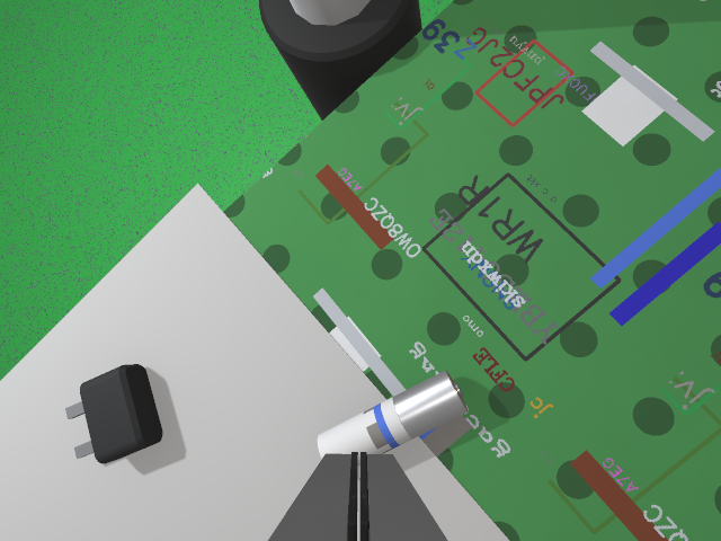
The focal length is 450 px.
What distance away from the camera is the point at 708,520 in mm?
193

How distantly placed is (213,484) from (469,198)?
20.2 centimetres

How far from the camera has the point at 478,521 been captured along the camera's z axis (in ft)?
0.693

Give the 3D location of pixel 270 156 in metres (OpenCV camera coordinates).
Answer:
(-0.223, -0.285, 1.134)

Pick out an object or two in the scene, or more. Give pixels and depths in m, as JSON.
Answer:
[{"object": "plug", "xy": [117, 414], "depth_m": 0.236}, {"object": "battery", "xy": [397, 419], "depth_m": 0.206}]

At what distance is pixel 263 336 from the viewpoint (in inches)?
9.76

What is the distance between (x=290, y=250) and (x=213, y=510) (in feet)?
0.468

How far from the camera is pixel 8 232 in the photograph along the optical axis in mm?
1273

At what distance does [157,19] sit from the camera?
4.197 feet

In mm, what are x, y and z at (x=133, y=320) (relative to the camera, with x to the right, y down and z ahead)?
(-133, 29, 267)

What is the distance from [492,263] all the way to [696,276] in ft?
0.296

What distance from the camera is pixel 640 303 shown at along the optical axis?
21.2cm

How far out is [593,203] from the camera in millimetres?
223

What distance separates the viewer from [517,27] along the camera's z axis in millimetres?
245

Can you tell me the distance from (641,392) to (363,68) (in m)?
0.217

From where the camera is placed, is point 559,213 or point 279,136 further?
point 279,136

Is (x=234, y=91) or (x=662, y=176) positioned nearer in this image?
(x=662, y=176)

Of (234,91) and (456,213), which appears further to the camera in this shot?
(234,91)
